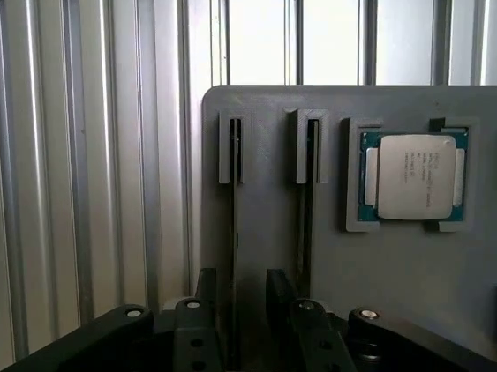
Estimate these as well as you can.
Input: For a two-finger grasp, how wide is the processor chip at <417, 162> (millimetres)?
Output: 38 mm
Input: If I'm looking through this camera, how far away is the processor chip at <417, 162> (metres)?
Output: 0.169 m
